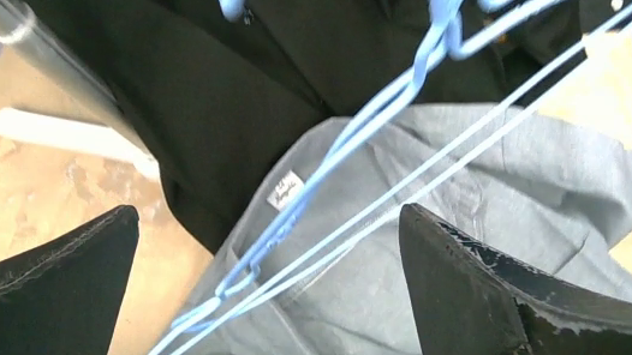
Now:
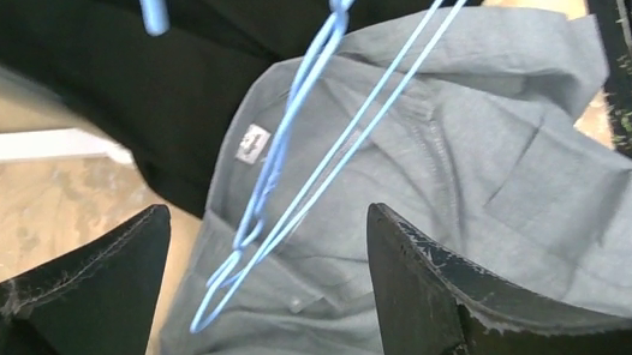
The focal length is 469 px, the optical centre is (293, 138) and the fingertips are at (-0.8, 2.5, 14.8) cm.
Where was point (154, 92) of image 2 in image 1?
[202, 114]
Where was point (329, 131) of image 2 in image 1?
[365, 196]
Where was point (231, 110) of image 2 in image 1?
[276, 153]
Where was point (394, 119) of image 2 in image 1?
[436, 203]
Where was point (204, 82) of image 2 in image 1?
[256, 117]
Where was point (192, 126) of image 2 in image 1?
[232, 158]
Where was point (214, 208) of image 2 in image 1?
[235, 248]
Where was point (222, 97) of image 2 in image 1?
[270, 137]
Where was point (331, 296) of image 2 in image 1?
out of view
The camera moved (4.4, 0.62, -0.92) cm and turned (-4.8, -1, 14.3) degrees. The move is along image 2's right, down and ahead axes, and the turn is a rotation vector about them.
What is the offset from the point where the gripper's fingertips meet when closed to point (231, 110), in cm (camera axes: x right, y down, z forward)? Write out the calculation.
Match in image 1: (276, 153)
Lens distortion: small
With the camera's turn undone = (276, 153) rotated by (4.8, 1, -14.3) degrees = (283, 117)
Parallax in x = 283 - 231 = 52 px
Pixels from centre = 283 - 293 = -10 px
Depth = (focal length * move right - pixels from centre * move ahead) / parallax = (469 * 4.4 - (-10) * (-0.92)) / 52 = (2063.6 - 9.2) / 52 = 2054.4 / 52 = 39.5 cm
Right of the camera = (x - centre x) * depth / focal length = (231 - 293) * 39.5 / 469 = -5.2 cm
Down from the camera = (y - centre y) * depth / focal length = (110 - 138) * 39.5 / 469 = -2.4 cm
From the fingertips = (right, down, depth) - fingertips = (-5.2, -2.4, 39.5) - (-0.8, 2.5, 14.8) = (-4.4, -4.9, 24.7) cm
If I closed now, would that point be between the fingertips? no
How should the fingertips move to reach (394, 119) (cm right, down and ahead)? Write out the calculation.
Match in image 1: (436, 203)
Lens distortion: small
With the camera's turn undone = (436, 203) rotated by (4.8, 1, -14.3) degrees = (451, 126)
Parallax in x = 451 - 394 = 57 px
Pixels from centre = 451 - 293 = 158 px
Depth = (focal length * move right - pixels from centre * move ahead) / parallax = (469 * 4.4 - 158 * (-0.92)) / 57 = (2063.6 - (-145.36)) / 57 = 2208.96 / 57 = 38.8 cm
Right of the camera = (x - centre x) * depth / focal length = (394 - 293) * 38.8 / 469 = 8.4 cm
Down from the camera = (y - centre y) * depth / focal length = (119 - 138) * 38.8 / 469 = -1.6 cm
From the fingertips = (right, down, depth) - fingertips = (8.4, -1.6, 38.8) - (-0.8, 2.5, 14.8) = (9.2, -4.1, 24.0) cm
If I closed now, would that point be between the fingertips? no
